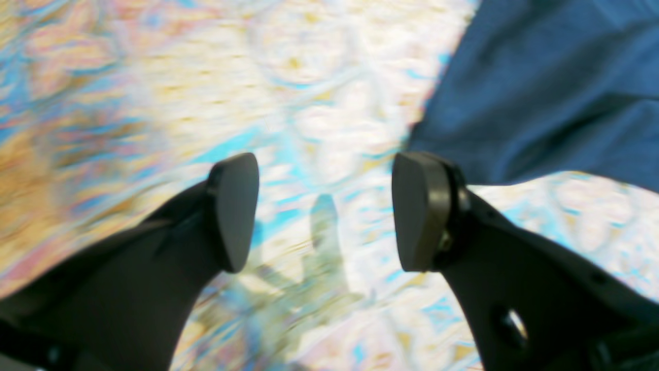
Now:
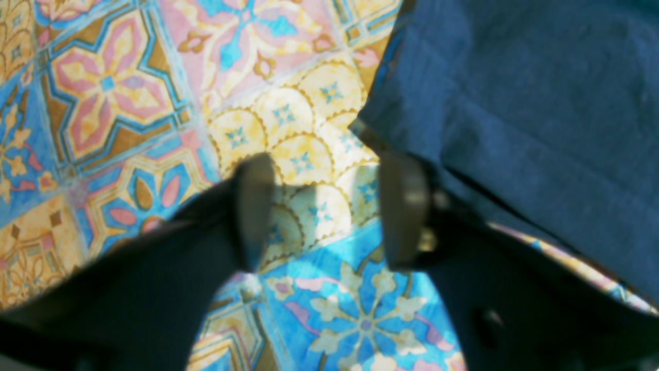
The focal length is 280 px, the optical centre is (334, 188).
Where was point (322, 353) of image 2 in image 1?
hidden
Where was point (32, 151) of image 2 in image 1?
out of view
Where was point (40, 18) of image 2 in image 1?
out of view
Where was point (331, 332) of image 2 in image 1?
hidden
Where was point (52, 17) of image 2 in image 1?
out of view
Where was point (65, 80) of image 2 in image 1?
out of view
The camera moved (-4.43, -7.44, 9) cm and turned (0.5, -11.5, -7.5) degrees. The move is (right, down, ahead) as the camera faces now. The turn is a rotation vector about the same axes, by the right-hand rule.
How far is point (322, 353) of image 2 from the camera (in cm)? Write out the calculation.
Match in image 1: hidden, so can't triangulate
Estimated depth ~ 14.4 cm
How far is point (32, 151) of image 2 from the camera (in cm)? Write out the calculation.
Match in image 1: out of view, so can't triangulate
Estimated depth ~ 16.6 cm
